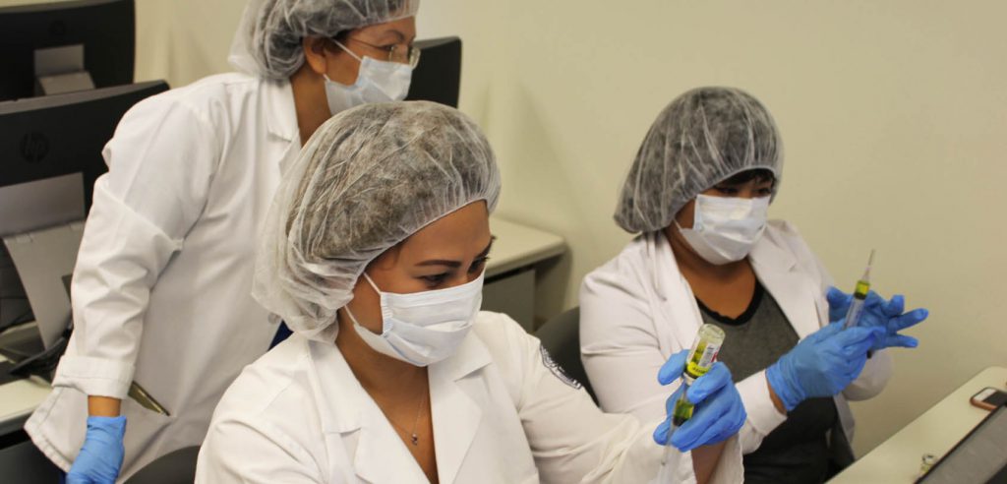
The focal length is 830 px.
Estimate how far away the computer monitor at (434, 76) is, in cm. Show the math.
Opposite edges: (454, 36), (454, 107)
Actual size ~ 20.3 cm
Apparent size = 107 - 36 = 71 px
Distance from the camera = focal length * actual size / apparent size = 830 * 20.3 / 71 = 237.3 cm
